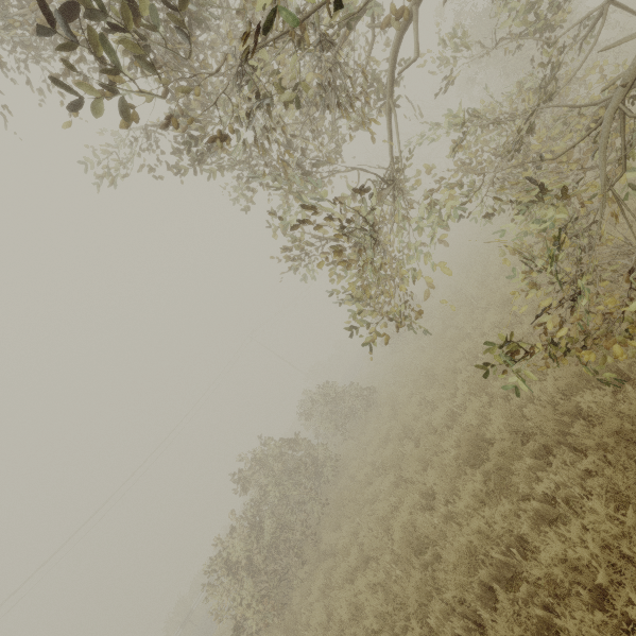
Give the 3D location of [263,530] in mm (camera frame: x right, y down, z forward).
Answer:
(-1664, 6621, 10597)

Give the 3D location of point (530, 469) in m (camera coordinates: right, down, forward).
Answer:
(3.05, 2.17, 4.79)

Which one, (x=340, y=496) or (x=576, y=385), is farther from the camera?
(x=340, y=496)

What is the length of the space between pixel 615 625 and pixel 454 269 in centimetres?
1539

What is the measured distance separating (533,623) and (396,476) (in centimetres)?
520

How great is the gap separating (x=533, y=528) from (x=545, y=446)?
1.36 m

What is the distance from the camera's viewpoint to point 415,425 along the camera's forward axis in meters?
9.09

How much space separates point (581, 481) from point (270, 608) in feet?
29.1

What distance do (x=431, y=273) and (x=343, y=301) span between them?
21617 millimetres

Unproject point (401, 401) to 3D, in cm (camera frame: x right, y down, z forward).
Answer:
(291, 289, 1162)

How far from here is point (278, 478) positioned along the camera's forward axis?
37.9 ft

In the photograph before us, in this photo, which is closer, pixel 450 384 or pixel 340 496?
pixel 450 384

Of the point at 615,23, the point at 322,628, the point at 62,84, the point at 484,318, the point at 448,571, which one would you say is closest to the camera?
the point at 62,84

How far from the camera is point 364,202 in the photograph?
4379mm

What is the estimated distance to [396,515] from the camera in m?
7.52

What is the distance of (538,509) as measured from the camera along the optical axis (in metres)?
4.26

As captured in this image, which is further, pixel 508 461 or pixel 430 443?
pixel 430 443

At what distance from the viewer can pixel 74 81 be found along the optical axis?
192 centimetres

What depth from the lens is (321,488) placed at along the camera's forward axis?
43.8 ft

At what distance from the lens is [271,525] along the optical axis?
10.9m

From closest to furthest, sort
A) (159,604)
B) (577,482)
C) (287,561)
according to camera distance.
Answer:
(577,482)
(287,561)
(159,604)
